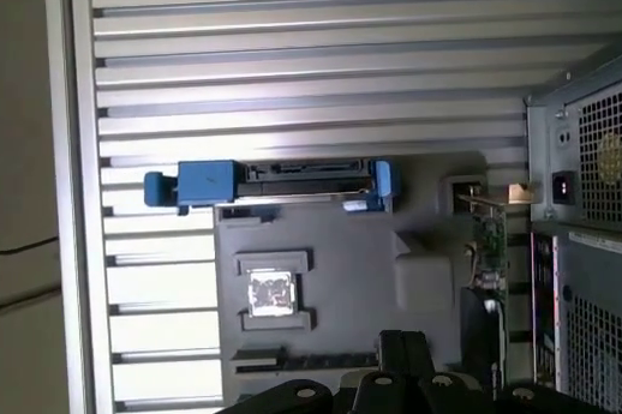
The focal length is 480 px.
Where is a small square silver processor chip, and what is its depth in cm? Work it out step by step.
Location: (270, 287)
Endpoints: (249, 293), (295, 293)
Size in the image = 295 − 249 = 46 px
Real size ≈ 3.5 cm
Distance from the camera = focal length × real size ÷ size in the image = 480 × 3.5 ÷ 46 = 36.5 cm
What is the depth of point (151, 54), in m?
0.376
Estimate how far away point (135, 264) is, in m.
0.379
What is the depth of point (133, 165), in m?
0.378
